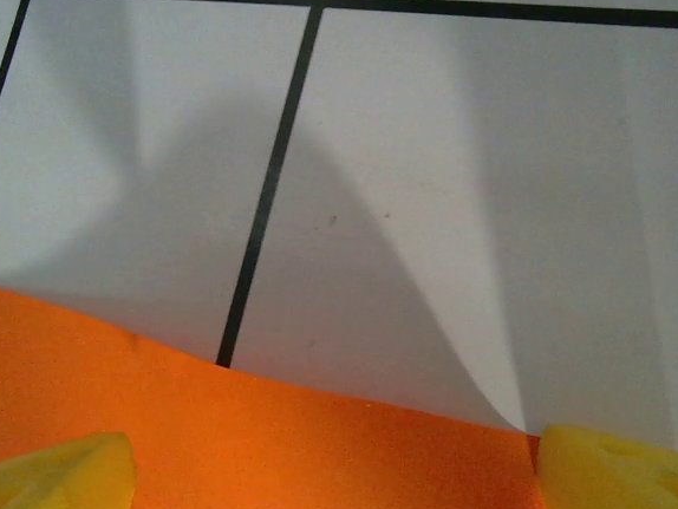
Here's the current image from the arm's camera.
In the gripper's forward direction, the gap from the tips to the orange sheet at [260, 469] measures 0.9 cm.
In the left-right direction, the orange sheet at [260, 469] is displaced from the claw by 1.6 cm left.
